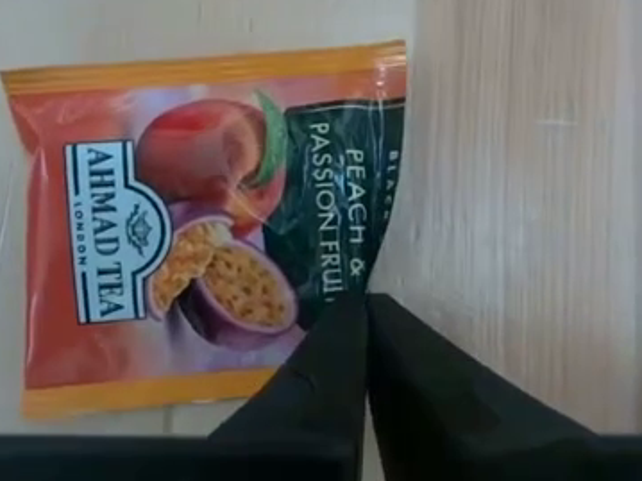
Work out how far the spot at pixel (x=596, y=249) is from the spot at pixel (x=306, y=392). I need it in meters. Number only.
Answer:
0.07
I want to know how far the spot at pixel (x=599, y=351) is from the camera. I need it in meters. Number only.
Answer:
0.11
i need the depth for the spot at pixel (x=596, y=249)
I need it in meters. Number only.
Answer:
0.11
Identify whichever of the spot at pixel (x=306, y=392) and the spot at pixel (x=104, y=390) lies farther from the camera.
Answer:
spot at pixel (x=104, y=390)
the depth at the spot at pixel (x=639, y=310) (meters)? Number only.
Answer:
0.11
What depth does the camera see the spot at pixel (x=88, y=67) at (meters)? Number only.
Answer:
0.11
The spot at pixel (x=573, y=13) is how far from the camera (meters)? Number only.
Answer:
0.11
